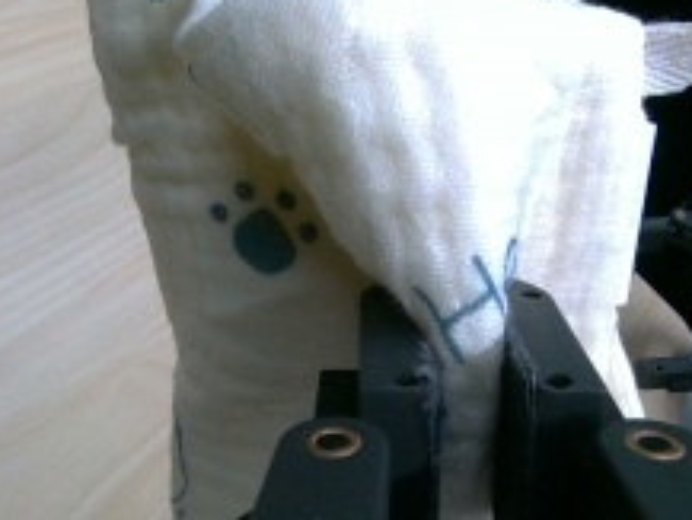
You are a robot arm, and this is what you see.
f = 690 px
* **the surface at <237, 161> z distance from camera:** 10.4 centimetres.
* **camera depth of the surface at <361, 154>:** 8.8 centimetres.
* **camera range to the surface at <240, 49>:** 8.9 centimetres.
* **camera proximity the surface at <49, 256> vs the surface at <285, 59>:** The surface at <285, 59>.
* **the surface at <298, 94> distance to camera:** 8.8 centimetres.
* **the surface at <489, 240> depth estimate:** 9.1 centimetres.
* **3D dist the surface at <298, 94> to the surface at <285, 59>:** 0.4 centimetres.
